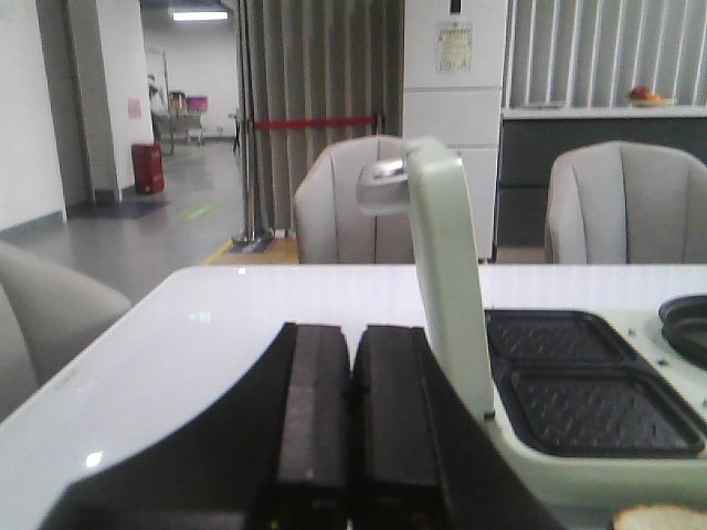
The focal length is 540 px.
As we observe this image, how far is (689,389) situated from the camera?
424mm

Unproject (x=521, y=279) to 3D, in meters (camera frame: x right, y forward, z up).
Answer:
(0.266, 0.862, -0.063)

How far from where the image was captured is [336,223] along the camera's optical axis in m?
1.636

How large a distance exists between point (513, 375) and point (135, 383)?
376 mm

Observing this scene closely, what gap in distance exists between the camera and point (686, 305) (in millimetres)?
550

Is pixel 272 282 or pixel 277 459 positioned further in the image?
pixel 272 282

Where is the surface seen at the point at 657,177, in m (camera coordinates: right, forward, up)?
(0.740, 1.333, 0.154)

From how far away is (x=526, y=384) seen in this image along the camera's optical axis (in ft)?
1.454

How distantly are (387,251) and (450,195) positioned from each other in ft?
4.417

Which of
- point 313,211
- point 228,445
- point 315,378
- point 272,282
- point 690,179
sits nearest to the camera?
point 228,445

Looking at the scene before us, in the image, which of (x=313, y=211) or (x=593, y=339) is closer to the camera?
(x=593, y=339)

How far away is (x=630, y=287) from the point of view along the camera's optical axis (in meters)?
0.820

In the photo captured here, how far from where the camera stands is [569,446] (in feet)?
1.181

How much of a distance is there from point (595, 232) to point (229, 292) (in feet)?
3.058

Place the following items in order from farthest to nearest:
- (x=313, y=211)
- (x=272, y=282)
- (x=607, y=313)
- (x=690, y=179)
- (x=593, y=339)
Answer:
1. (x=313, y=211)
2. (x=690, y=179)
3. (x=272, y=282)
4. (x=607, y=313)
5. (x=593, y=339)

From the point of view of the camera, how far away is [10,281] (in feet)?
2.240

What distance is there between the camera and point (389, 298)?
2.595ft

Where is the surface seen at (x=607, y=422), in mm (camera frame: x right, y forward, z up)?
(180, 390, -130)

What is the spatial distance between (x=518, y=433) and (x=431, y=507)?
333 mm

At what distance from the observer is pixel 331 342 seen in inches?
4.26

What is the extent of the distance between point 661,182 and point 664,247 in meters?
0.159

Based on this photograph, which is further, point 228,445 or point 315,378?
point 315,378
